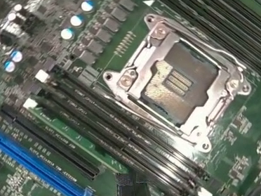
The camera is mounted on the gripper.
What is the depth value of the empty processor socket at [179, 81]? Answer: Approximately 8.7 inches.
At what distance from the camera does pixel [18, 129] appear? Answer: Approximately 8.2 inches.
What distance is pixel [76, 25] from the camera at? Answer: Approximately 8.1 inches.
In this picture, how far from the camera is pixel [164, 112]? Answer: Approximately 8.8 inches.
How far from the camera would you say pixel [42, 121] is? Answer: Approximately 8.3 inches.
